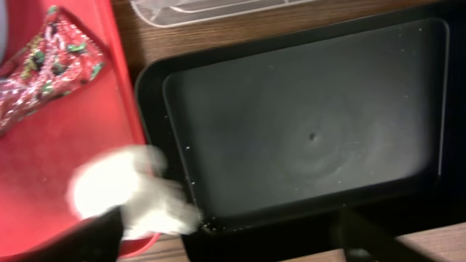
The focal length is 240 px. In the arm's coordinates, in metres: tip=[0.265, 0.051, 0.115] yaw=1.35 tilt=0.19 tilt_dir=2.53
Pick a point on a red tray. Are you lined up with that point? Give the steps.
Red tray: at (86, 124)
Where the gripper would land: (221, 133)
Gap right in the image ≈ -0.118 m
Gap up in the image ≈ 0.010 m
Image right, in the arm's axes = (cos(yaw), sin(yaw)) = (cos(1.35), sin(1.35)) = (0.219, 0.976)
Image up, in the arm's axes = (-sin(yaw), cos(yaw)) = (-0.976, 0.219)
Move = gap right * image right + gap up * image up = -0.118 * (0.219, 0.976) + 0.010 * (-0.976, 0.219) = (-0.036, -0.113) m
Goal = tip + move = (0.265, 0.051) + (-0.036, -0.113) = (0.229, -0.062) m
Length of the move = sqrt((-0.036)^2 + (-0.113)^2) = 0.119 m
Lined up (within 0.02 m)? 0.119 >= 0.02, so no
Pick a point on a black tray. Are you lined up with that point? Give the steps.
Black tray: at (309, 116)
Where the gripper would land: (221, 133)
Gap right in the image ≈ 0.080 m
Gap up in the image ≈ 0.016 m
Image right, in the arm's axes = (cos(yaw), sin(yaw)) = (cos(1.35), sin(1.35)) = (0.219, 0.976)
Image up, in the arm's axes = (-sin(yaw), cos(yaw)) = (-0.976, 0.219)
Move = gap right * image right + gap up * image up = 0.080 * (0.219, 0.976) + 0.016 * (-0.976, 0.219) = (0.002, 0.082) m
Goal = tip + move = (0.265, 0.051) + (0.002, 0.082) = (0.267, 0.133) m
Length of the move = sqrt(0.002^2 + 0.082^2) = 0.082 m
Lined up (within 0.02 m)? 0.082 >= 0.02, so no
